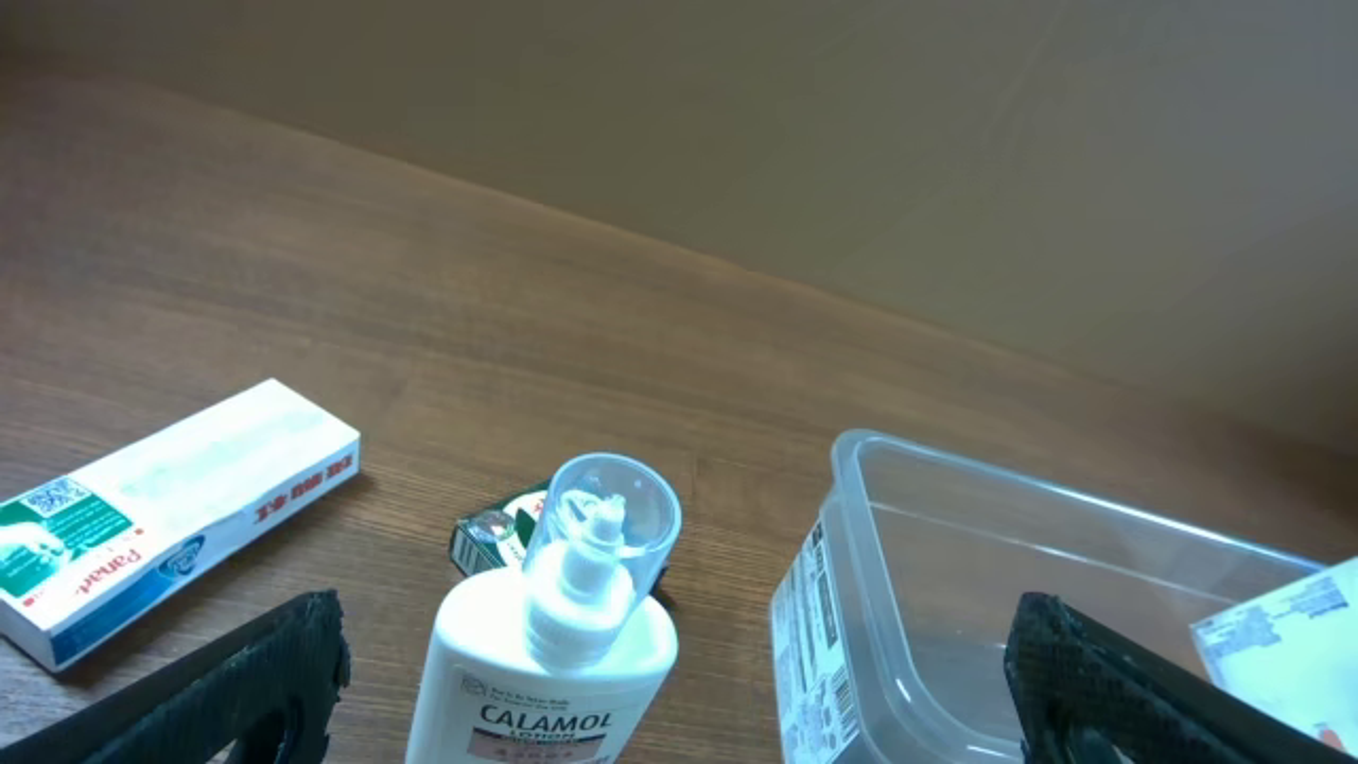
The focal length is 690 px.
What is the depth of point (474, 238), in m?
0.508
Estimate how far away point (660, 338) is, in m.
0.484
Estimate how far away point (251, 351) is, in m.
0.345
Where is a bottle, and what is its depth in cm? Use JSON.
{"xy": [554, 644], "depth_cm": 15.3}
